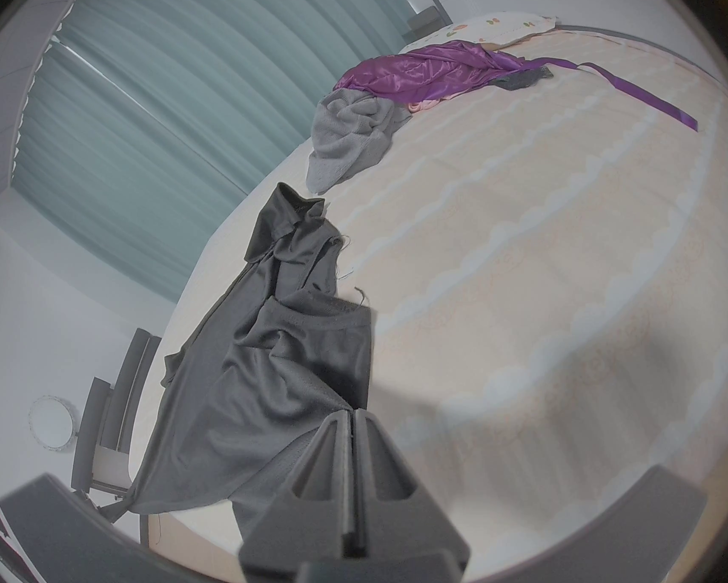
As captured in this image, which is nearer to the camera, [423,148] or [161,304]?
[423,148]

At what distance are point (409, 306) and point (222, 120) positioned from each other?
169.9cm

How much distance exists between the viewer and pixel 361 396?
0.441ft

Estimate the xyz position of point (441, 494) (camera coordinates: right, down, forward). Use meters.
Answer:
(0.042, 0.101, 0.083)

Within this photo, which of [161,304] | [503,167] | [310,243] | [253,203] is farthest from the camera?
[161,304]

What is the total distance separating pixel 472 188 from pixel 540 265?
0.324 ft

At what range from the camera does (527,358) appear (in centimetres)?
9.7

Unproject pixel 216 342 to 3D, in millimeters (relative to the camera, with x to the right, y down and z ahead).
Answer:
(-230, 78, 294)

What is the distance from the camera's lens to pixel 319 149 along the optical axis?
0.33 m

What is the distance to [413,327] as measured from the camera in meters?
0.15

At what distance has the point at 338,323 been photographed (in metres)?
0.17

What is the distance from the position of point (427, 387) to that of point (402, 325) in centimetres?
4.6

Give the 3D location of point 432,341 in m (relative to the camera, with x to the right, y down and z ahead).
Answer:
(0.043, 0.031, 0.133)

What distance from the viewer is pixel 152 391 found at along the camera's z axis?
18.61 inches

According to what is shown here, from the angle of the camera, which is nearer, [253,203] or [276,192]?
[276,192]

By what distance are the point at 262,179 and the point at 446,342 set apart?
1710 millimetres

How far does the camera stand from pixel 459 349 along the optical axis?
12.1 cm

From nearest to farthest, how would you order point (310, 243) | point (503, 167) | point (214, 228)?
1. point (503, 167)
2. point (310, 243)
3. point (214, 228)

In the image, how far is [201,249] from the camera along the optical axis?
166.4 cm

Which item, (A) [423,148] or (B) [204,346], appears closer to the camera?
(A) [423,148]

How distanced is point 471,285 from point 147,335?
106.49 inches

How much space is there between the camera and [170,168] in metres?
1.12

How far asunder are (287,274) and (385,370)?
19.6 centimetres
